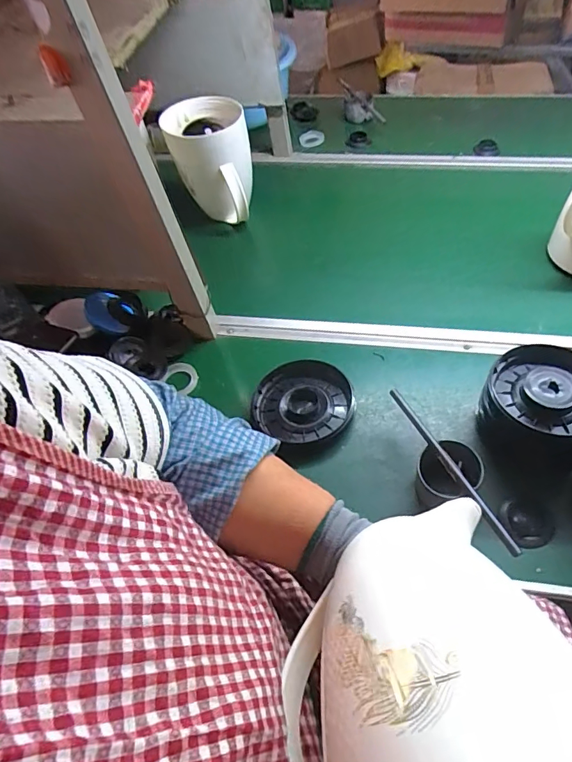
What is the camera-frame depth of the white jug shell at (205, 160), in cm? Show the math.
Edge pixels: (201, 96), (227, 224)
Real size across the line of sight ≈ 23.5 cm
Size in pixels = √((227 - 201)² + (224 - 96)²) = 131 px
Focal length ≈ 450 px
Depth = focal length × real size / size in pixels = 450 × 23.5 / 131 = 80.7 cm
